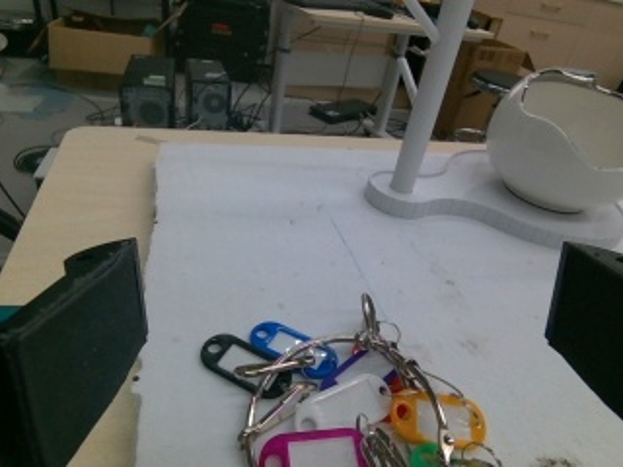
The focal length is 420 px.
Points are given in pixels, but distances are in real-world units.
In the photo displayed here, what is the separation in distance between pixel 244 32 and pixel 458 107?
1347mm

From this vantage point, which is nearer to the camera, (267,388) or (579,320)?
(579,320)

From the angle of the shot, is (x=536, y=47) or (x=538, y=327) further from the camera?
(x=536, y=47)

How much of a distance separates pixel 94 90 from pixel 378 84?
150.1 cm

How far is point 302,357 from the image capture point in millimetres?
205

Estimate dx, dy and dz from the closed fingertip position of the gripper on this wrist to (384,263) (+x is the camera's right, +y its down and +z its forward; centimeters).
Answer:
(4.3, 1.4, 18.3)

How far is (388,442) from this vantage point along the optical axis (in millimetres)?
178

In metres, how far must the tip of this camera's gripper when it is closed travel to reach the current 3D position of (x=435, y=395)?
0.108

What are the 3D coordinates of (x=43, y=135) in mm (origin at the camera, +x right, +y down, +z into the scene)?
(-1127, -414, 1747)

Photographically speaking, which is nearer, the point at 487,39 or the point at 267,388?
the point at 267,388

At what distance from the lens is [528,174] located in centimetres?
35.5

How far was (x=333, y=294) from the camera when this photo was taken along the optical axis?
0.261 meters

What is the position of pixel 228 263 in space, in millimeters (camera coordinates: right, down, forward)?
(-53, 19, 268)

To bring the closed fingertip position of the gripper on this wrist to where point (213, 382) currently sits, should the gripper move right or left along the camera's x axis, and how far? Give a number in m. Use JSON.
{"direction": "left", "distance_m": 0.053}

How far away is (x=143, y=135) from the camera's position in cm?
44.4

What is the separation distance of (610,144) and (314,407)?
14.87 inches

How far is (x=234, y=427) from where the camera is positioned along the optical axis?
0.590 feet

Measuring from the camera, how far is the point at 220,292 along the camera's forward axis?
9.68 inches

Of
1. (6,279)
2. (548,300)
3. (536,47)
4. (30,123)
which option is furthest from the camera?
(536,47)

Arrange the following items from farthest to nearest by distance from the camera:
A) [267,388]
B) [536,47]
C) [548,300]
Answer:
[536,47] > [548,300] > [267,388]

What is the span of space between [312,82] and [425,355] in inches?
73.68

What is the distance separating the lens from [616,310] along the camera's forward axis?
7.7 cm

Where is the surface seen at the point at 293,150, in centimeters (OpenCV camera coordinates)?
(-1.9, -8.3, 42.4)

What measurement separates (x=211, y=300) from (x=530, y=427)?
17.6cm

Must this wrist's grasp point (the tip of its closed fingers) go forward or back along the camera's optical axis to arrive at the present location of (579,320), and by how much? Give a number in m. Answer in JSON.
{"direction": "back", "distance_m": 0.028}

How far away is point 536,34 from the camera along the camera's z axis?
267.0 cm

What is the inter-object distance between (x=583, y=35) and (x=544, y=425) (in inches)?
131.49
